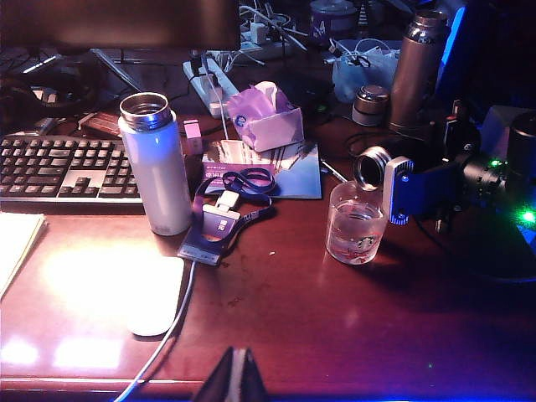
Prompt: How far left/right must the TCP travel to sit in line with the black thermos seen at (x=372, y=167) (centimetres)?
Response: 12.0 centimetres to the right

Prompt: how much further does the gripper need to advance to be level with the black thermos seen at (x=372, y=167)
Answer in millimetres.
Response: 346 millimetres

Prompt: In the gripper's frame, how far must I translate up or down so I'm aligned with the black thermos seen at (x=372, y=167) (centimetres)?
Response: 10.1 centimetres down

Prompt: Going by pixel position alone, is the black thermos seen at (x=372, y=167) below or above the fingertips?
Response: above

